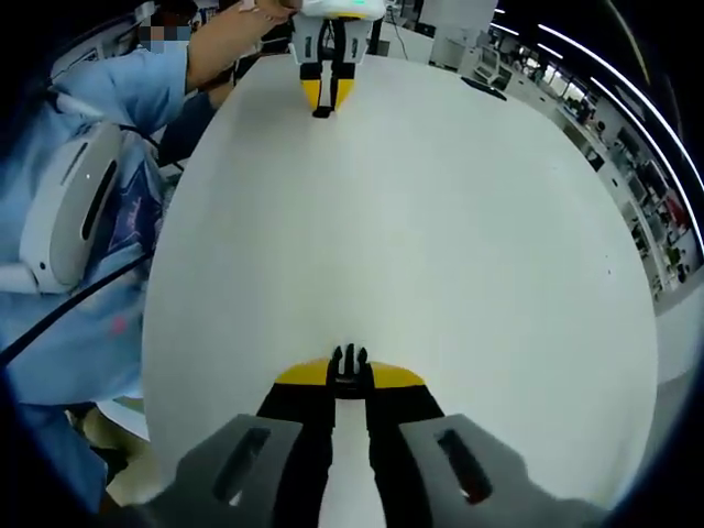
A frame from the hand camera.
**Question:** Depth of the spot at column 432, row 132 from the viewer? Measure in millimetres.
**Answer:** Close to 262 millimetres.

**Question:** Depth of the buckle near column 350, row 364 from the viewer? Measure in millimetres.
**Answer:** Close to 129 millimetres.

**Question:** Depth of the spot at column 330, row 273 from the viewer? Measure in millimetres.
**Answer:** Close to 158 millimetres.

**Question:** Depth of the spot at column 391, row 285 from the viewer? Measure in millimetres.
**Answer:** Close to 159 millimetres.

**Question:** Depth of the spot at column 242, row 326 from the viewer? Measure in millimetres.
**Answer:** Close to 134 millimetres.

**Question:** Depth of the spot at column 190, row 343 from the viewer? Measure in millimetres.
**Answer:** Close to 123 millimetres.

